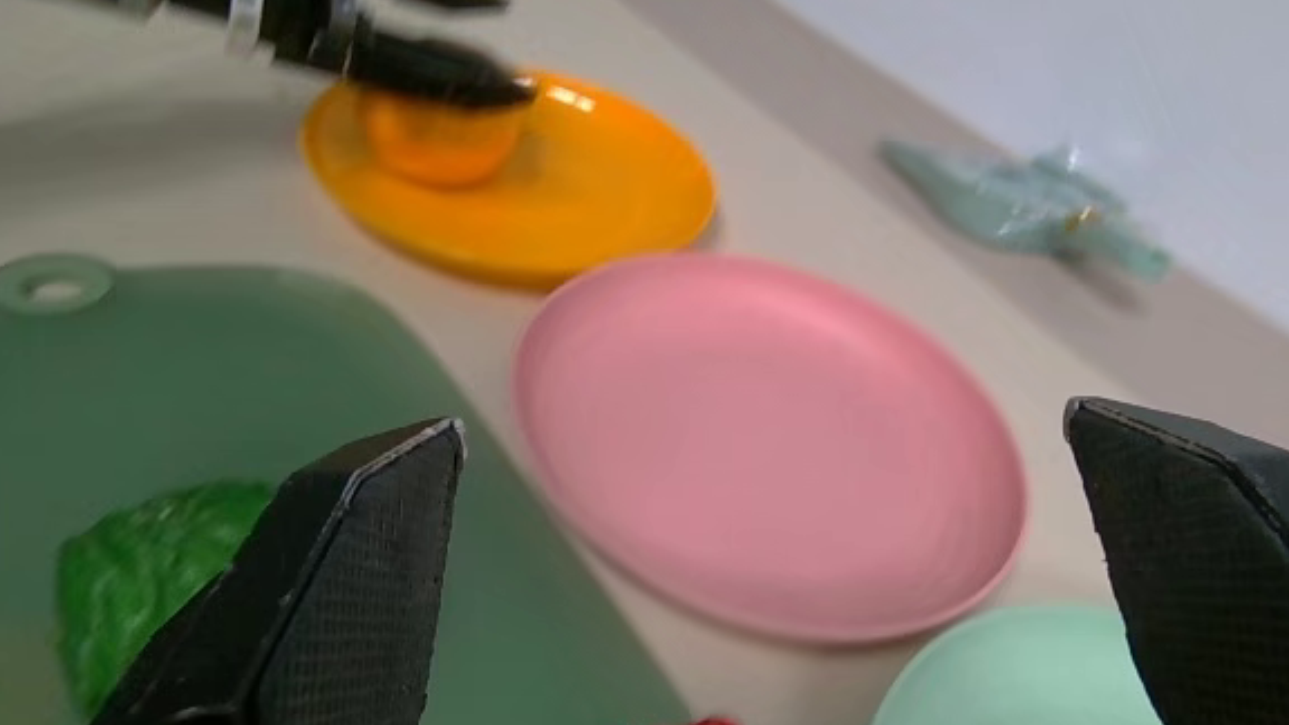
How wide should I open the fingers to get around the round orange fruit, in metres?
0.037 m.
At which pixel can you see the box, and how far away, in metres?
Box not visible.
